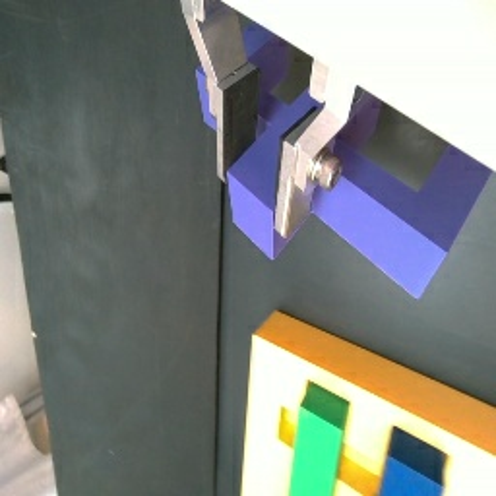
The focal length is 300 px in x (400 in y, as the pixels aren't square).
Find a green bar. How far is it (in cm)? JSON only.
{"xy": [322, 415], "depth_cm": 24.9}
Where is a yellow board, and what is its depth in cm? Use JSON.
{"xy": [287, 353], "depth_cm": 28.4}
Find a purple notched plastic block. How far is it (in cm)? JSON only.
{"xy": [405, 233], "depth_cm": 13.9}
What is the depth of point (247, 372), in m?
0.39
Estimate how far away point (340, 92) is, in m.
0.10
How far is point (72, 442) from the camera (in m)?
0.37
